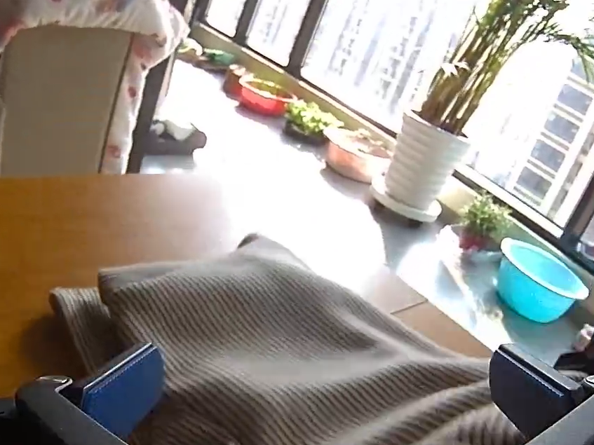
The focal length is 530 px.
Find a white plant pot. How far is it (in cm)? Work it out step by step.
Pixel: (426, 155)
Edge pixels: (399, 212), (437, 128)
Size in pixels = sqrt((437 - 399)**2 + (212 - 128)**2) = 92 px
Physical size ~ 39.6 cm
Distance from the camera = focal length * physical size / size in pixels = 530 * 39.6 / 92 = 228.1 cm
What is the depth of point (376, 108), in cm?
294.0
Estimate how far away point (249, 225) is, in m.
0.523
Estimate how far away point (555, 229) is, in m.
2.134
